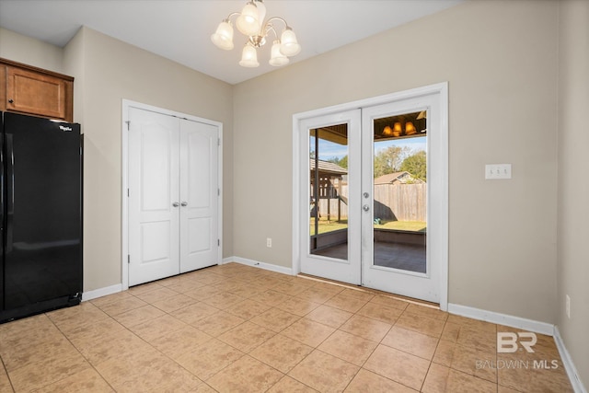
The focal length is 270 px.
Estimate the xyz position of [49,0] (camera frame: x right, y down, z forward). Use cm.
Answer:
(-225, -180, 250)

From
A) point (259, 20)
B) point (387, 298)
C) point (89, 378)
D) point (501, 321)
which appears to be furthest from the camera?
point (387, 298)

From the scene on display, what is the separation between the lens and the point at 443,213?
2.61m

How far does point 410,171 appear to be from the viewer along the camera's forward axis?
2.88 metres

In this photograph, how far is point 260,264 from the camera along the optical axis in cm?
408

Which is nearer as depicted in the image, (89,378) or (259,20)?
(89,378)

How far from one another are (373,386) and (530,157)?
2.13 meters

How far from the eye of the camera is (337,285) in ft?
10.8

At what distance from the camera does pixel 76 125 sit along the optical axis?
8.99 feet

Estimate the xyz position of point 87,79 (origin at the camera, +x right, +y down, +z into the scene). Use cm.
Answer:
(-218, -124, 288)

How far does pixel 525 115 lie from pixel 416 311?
6.34ft

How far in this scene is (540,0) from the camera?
2.16 meters

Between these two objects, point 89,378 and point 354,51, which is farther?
point 354,51

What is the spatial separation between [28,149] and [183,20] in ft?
6.25

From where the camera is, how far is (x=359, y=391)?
1.55 metres

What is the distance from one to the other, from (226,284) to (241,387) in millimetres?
1836

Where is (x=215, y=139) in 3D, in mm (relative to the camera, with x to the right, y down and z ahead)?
(-1203, -872, 4168)

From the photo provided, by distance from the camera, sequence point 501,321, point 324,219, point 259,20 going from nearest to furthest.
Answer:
point 259,20 < point 501,321 < point 324,219

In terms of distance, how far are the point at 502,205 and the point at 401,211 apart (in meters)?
0.88

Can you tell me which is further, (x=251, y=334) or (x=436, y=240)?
(x=436, y=240)

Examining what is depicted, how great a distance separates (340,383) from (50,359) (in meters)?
1.95

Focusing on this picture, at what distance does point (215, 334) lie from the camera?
7.16ft

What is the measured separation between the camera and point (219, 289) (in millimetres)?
3193
